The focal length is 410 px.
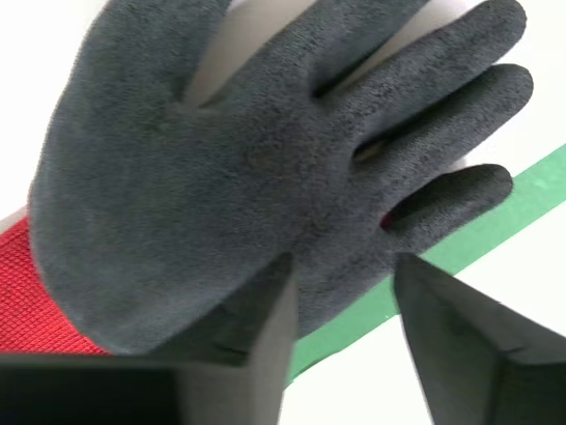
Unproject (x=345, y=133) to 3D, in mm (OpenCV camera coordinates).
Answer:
(20, -25, 124)

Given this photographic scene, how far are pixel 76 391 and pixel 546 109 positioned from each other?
0.189 meters

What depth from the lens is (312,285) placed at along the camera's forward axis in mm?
137

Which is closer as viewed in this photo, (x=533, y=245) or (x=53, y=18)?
(x=53, y=18)

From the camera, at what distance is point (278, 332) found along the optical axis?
0.073m

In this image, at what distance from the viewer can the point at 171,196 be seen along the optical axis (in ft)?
0.398

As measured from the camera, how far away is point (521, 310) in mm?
196

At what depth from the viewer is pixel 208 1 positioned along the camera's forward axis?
0.114 m

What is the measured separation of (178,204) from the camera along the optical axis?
122mm

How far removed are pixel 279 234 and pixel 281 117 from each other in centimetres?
3.6

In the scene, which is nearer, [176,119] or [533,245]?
[176,119]

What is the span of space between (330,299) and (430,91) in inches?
3.07

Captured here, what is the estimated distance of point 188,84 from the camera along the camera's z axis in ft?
0.403

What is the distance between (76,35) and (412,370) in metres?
0.196

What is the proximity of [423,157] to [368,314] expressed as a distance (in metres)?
0.079

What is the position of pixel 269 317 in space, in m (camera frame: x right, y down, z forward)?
(-0.002, 0.017, 0.066)

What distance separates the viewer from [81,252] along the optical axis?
0.130 m

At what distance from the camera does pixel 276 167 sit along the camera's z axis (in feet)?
0.395

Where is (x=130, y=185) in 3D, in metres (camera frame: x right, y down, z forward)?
(-0.045, -0.008, 0.121)

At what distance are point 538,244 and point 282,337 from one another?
0.525ft

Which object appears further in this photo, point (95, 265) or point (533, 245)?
point (533, 245)
